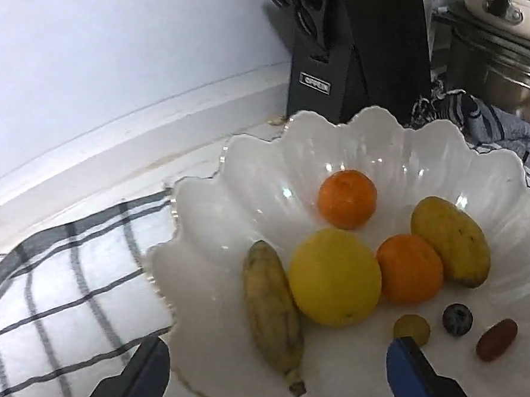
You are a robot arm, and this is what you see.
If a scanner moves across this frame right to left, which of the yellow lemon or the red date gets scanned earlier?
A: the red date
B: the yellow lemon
A
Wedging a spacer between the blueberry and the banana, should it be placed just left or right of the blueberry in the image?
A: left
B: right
A
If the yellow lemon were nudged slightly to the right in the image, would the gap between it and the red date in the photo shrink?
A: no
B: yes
B
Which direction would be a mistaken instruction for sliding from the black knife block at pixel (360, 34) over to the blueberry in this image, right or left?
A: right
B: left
B
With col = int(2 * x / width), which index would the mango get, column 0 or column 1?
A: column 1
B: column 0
A
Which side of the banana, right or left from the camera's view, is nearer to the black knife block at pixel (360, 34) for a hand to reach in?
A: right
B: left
A
